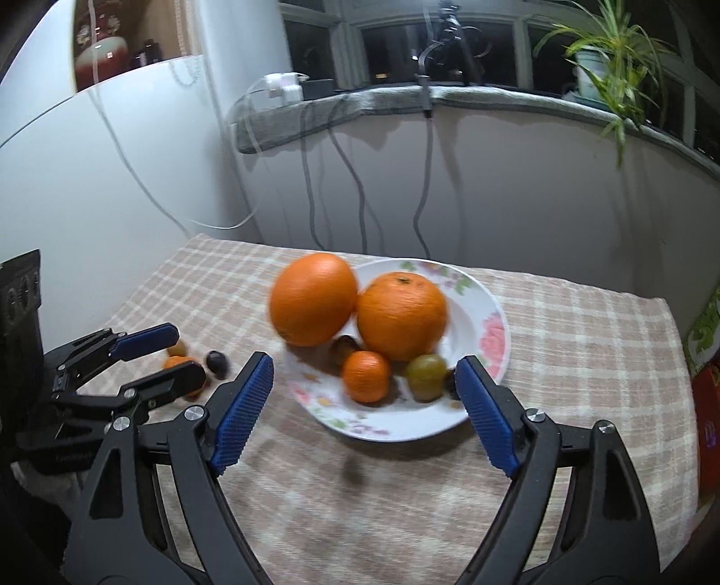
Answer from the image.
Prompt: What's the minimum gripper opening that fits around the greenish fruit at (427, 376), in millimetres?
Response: 29 millimetres

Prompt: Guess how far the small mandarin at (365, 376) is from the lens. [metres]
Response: 0.178 metres

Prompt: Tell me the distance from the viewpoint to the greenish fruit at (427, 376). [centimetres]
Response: 17.5 centimetres

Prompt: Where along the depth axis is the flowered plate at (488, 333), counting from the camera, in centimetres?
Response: 19.9 centimetres

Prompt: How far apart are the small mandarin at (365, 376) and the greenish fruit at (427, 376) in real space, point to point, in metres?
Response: 0.042 metres

